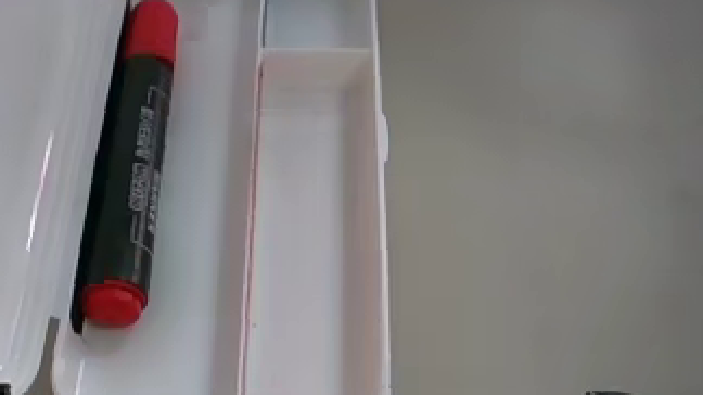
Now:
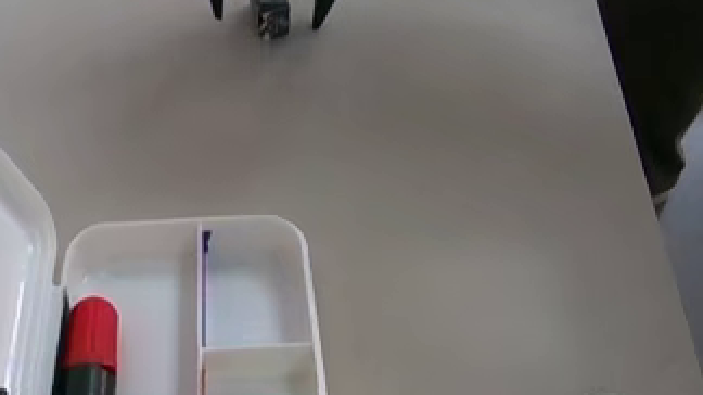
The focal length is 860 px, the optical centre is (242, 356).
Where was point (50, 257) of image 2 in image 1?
out of view
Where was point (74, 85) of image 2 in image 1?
out of view
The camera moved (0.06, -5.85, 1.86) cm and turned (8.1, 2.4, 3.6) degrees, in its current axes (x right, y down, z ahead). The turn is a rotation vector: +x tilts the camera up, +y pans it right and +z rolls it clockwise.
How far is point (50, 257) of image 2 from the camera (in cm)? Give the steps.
In image 1: out of view, so can't triangulate
Depth by eye ~ 28.3 cm
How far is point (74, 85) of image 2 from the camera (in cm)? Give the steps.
In image 1: out of view, so can't triangulate
Depth by eye ~ 40.4 cm
